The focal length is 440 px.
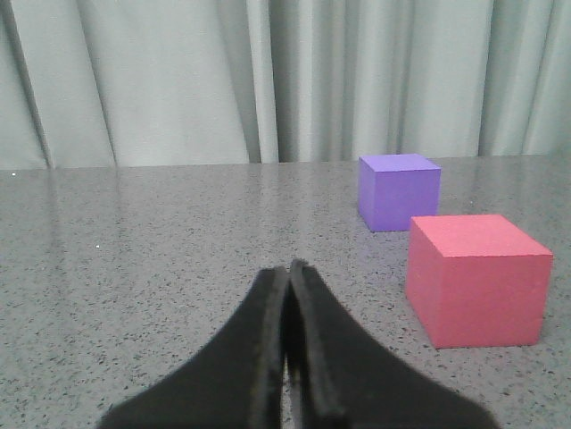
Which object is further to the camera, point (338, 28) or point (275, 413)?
point (338, 28)

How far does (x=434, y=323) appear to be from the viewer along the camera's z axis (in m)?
0.255

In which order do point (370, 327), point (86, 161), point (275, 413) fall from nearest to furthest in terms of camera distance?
1. point (275, 413)
2. point (370, 327)
3. point (86, 161)

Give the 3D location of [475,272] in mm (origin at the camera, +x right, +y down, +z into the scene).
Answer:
(102, 42, 239)

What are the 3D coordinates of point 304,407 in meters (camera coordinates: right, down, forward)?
(0.003, 0.038, 0.078)

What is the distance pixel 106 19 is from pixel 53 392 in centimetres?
51.5

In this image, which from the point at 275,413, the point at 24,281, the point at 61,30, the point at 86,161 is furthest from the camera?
the point at 86,161

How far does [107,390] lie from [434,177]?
0.305m

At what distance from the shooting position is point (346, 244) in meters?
0.387

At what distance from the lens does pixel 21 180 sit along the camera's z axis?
1.976 ft

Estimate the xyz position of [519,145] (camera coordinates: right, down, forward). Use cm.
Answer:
(36.2, -7.6, 68.3)

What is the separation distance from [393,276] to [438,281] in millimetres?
88

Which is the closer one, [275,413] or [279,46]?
[275,413]

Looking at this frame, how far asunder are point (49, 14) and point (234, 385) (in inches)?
25.46

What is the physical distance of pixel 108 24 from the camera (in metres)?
0.598

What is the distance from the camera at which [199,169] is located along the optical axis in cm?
63.6

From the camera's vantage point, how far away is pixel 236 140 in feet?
2.163

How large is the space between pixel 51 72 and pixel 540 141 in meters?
0.719

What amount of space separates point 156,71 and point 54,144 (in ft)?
0.600

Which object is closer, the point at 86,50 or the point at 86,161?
the point at 86,50

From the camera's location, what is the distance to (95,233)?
422 millimetres

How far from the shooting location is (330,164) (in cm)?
65.1

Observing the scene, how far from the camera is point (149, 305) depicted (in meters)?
0.303
